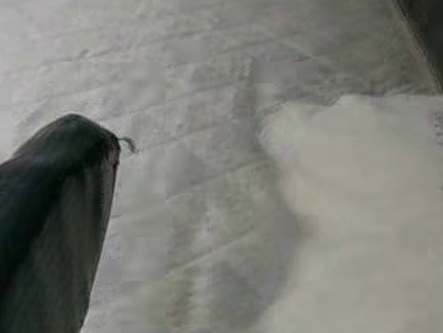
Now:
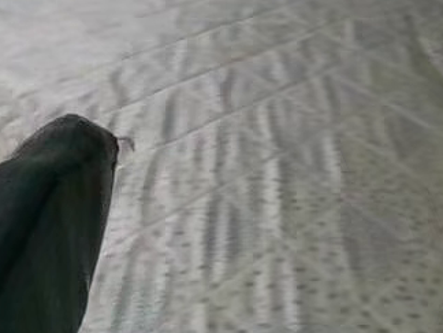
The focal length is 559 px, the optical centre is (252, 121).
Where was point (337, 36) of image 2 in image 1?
[172, 77]
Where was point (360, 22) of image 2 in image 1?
[204, 66]
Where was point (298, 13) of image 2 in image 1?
[146, 53]
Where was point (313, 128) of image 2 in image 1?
hidden
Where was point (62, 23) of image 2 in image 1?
out of view
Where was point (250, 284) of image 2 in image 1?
out of view
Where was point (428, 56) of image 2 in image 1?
[255, 101]
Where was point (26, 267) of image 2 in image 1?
on the gripper
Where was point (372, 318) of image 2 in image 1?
out of view
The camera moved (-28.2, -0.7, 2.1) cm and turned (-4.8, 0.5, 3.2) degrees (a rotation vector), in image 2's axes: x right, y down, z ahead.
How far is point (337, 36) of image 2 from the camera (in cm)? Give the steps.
Match in image 1: (172, 77)
Lens distortion: small
Without the rotation = (172, 77) rotated by (4.8, -0.5, -3.2) degrees = (163, 34)
Parallax in x = 163 - 337 = -174 px
Pixels from centre = 163 - 252 = -89 px
Depth = (focal length * move right - pixels from centre * move ahead) / parallax = (559 * (-28.2) - (-89) * 2.1) / (-174) = (-15763.8 - (-186.9)) / (-174) = -15576.9 / (-174) = 89.5 cm
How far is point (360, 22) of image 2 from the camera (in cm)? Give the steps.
Match in image 1: (204, 66)
Lens distortion: small
Without the rotation = (204, 66) rotated by (4.8, -0.5, -3.2) degrees = (194, 21)
Parallax in x = 194 - 360 = -166 px
Pixels from centre = 194 - 252 = -58 px
Depth = (focal length * move right - pixels from centre * move ahead) / parallax = (559 * (-28.2) - (-58) * 2.1) / (-166) = (-15763.8 - (-121.8)) / (-166) = -15642 / (-166) = 94.2 cm
